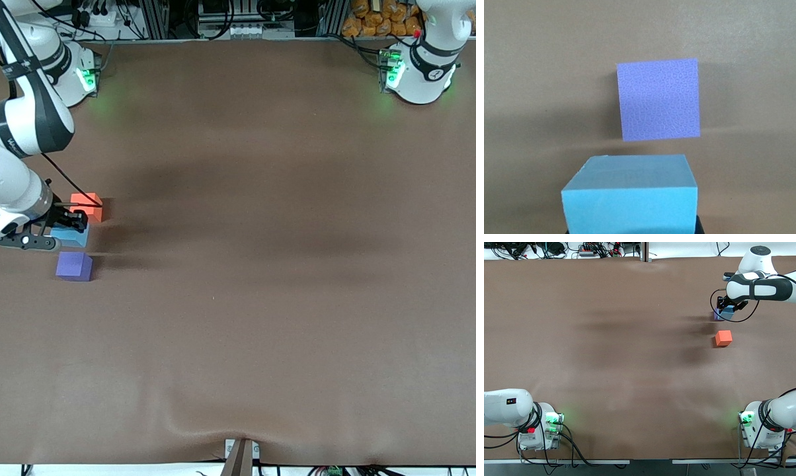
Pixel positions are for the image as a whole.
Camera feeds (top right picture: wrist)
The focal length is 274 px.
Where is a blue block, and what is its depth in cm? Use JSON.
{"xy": [632, 225], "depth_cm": 12.3}
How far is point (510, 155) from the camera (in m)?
0.273
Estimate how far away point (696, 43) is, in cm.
25.1
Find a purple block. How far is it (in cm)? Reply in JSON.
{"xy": [660, 99], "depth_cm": 20.3}
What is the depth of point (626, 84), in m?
0.202
